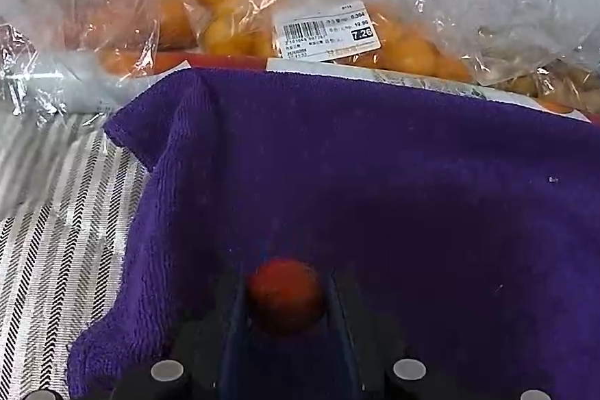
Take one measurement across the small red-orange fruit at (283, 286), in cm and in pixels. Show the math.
Real size ≈ 2.2 cm
Edges: (276, 259), (295, 332)
Size in the image = √((295 - 276)² + (332 - 259)²) = 75 px
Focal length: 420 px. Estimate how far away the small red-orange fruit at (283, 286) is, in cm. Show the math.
Distance from the camera = focal length × real size / size in the image = 420 × 2.2 / 75 = 12.3 cm
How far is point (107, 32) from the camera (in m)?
0.178
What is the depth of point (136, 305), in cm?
10.3
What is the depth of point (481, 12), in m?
0.243
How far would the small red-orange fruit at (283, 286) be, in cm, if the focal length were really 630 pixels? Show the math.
Distance from the camera = focal length × real size / size in the image = 630 × 2.2 / 75 = 18.5 cm
